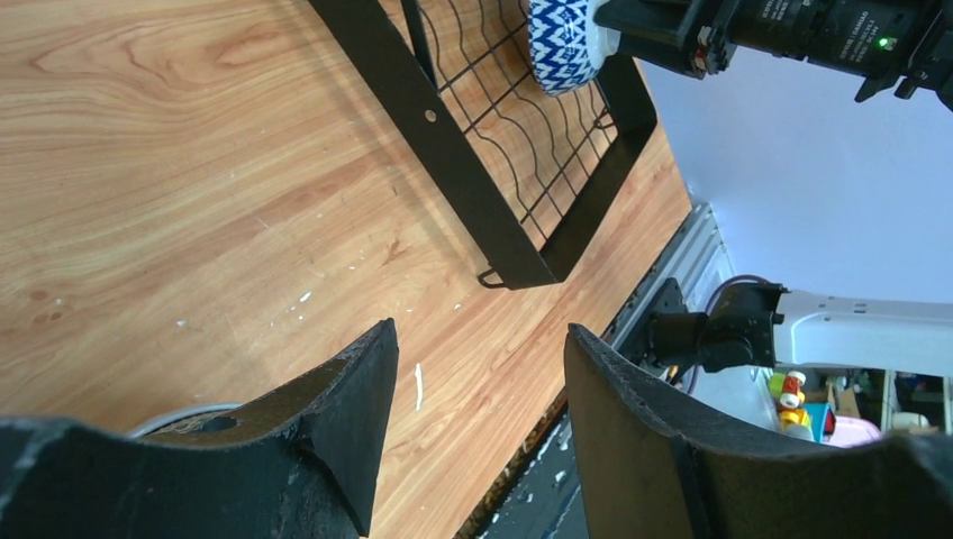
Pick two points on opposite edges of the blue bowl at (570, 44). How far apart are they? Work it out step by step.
Actual span ~ 7.9 cm
Opposite edges: (529, 47), (617, 47)
Apparent span = 617 - 529 = 88 px
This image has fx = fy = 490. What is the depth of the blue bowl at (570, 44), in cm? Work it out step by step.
Depth = focal length * actual span / apparent span = 490 * 7.9 / 88 = 44.0 cm
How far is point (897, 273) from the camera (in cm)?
68.9
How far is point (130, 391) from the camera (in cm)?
23.8
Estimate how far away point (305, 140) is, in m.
0.317
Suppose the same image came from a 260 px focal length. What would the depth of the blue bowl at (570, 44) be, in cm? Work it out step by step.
Depth = focal length * actual span / apparent span = 260 * 7.9 / 88 = 23.3 cm
